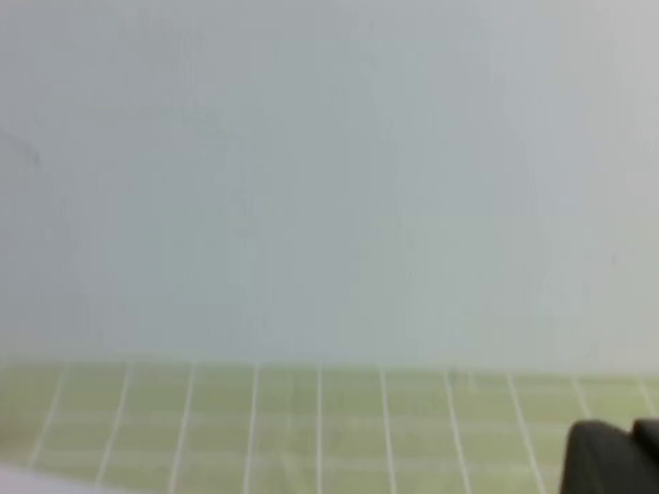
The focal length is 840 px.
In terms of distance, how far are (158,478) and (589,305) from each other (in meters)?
0.320

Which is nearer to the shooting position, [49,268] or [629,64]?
[629,64]

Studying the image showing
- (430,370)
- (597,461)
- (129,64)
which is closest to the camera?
(597,461)

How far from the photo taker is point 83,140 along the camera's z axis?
53.7 cm

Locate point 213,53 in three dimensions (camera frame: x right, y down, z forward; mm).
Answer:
(-70, -117, 503)

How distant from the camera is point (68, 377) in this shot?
60.7cm

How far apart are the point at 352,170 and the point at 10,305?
27.7 centimetres

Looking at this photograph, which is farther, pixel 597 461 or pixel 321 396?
pixel 321 396

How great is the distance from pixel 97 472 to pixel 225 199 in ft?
0.643

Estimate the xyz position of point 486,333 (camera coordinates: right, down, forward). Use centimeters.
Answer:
(11.5, 6.3, 62.0)

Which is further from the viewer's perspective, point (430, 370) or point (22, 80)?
point (430, 370)

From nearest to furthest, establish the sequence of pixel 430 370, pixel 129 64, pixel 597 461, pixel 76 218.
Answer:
pixel 597 461 < pixel 129 64 < pixel 76 218 < pixel 430 370

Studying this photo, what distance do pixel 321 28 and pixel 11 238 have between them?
0.866ft

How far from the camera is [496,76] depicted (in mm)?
511

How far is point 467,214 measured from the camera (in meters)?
0.568

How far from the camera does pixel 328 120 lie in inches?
20.77

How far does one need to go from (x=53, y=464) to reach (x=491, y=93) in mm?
363

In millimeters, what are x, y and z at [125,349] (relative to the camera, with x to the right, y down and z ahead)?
(-156, 78, 632)

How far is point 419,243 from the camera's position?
1.900ft

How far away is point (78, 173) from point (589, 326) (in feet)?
1.230

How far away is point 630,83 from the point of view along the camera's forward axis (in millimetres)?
515

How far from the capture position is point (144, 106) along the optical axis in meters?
0.525

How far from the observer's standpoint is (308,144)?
0.539 meters
